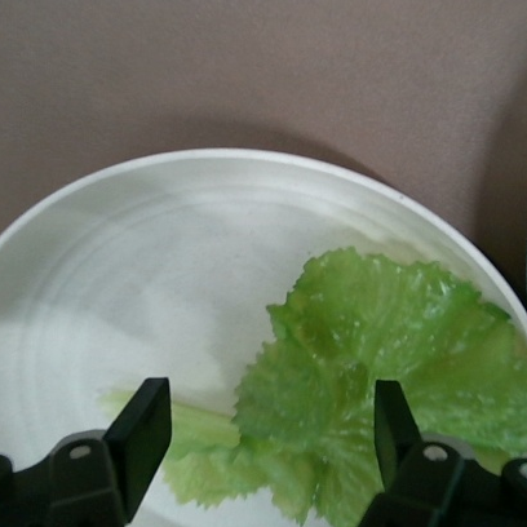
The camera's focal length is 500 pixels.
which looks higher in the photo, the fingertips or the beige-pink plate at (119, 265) the beige-pink plate at (119, 265)
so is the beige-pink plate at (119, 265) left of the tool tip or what yes
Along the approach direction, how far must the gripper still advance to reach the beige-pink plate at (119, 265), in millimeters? about 21 millimeters
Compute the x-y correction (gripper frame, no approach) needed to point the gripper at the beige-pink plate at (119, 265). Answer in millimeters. left 56 millimeters; up 48 millimeters
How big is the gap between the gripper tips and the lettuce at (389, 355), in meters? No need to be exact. about 0.04 meters
